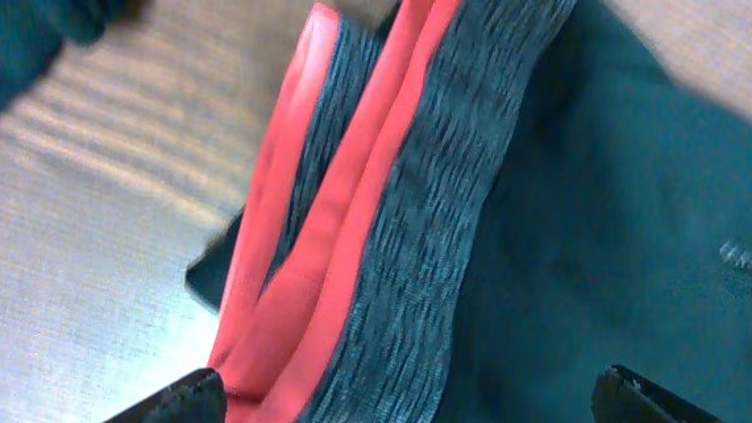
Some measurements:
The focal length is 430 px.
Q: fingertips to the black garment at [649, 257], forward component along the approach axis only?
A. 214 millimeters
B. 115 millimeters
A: B. 115 millimeters
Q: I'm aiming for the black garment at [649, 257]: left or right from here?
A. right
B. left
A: A. right
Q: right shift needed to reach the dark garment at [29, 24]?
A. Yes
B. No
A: B. No
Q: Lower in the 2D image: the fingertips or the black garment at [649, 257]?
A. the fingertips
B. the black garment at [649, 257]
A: A. the fingertips
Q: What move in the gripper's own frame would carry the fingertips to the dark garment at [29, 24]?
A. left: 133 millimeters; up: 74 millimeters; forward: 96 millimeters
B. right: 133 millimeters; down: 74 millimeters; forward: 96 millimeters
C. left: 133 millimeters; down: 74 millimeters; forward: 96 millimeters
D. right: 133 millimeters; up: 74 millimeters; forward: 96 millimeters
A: A. left: 133 millimeters; up: 74 millimeters; forward: 96 millimeters
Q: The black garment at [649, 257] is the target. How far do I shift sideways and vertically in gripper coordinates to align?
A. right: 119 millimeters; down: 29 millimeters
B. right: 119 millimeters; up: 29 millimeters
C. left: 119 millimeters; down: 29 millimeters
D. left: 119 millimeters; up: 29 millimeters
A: A. right: 119 millimeters; down: 29 millimeters
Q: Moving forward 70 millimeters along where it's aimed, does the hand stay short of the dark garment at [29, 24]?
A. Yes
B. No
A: A. Yes
